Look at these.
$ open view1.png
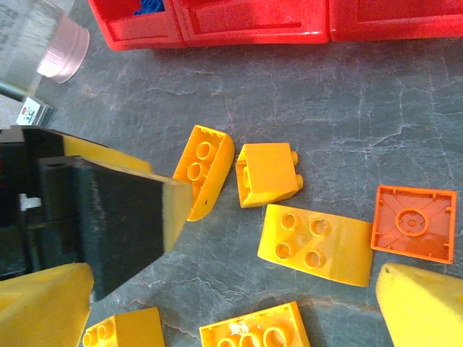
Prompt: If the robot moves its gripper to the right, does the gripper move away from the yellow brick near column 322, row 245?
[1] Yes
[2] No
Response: 2

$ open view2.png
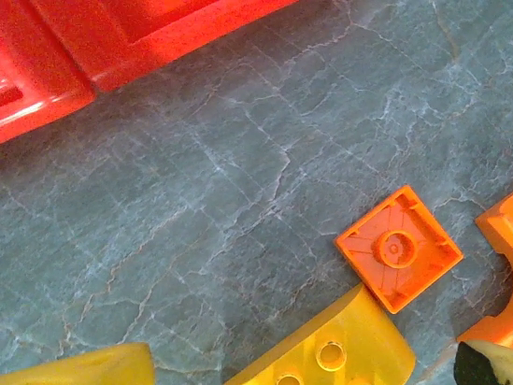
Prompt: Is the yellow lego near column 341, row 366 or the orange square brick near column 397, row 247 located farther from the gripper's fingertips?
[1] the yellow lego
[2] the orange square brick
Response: 2

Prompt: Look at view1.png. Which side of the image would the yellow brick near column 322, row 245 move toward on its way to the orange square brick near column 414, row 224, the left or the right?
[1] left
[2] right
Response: 2

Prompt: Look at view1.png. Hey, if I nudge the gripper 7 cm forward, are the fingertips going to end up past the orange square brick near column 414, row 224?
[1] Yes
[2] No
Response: 1

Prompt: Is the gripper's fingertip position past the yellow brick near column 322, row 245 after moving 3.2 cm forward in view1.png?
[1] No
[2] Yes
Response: 1

